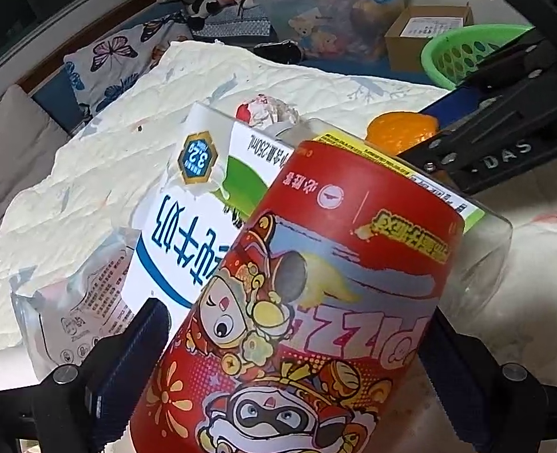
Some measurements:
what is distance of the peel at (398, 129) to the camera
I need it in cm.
20.6 cm
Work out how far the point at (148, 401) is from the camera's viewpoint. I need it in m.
0.090 m
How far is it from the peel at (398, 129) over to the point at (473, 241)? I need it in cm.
11.2 cm
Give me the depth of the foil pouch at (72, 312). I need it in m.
0.161 m
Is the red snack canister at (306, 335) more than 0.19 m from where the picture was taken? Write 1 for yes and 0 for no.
0
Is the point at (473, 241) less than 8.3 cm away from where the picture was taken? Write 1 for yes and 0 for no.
0
